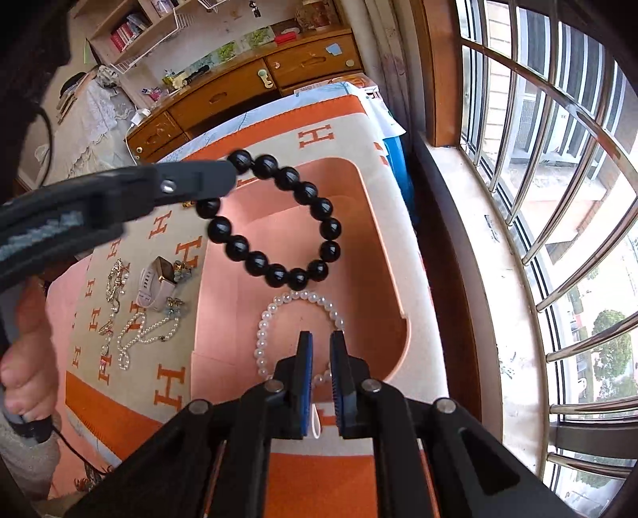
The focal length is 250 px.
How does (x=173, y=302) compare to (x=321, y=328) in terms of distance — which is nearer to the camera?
(x=321, y=328)

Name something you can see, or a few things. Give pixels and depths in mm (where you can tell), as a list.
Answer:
- pearl necklace (140, 330)
- tray (375, 248)
- barred window (537, 199)
- white watch (153, 285): 254 mm
- white pearl bracelet (262, 330)

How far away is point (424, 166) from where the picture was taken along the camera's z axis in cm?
82.6

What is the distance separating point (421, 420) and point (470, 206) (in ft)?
2.21

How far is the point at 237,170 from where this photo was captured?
0.11m

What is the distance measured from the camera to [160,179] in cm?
7.5

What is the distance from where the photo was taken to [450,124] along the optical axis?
60.2 centimetres

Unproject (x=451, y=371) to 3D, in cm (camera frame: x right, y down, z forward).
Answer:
(40.8, 30.1, 63.5)

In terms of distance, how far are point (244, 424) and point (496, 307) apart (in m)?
0.56

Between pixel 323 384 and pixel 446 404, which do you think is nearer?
pixel 446 404

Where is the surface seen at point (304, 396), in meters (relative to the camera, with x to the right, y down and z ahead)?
(-0.005, 0.041, 0.075)

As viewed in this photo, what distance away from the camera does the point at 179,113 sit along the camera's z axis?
77.9 cm

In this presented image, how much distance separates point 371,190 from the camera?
0.21 metres

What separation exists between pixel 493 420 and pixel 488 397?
0.07 meters

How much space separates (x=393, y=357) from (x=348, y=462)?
0.08 metres

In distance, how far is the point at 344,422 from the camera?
0.222 feet

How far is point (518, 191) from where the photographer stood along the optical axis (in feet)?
1.29

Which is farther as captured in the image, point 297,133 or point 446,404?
point 297,133
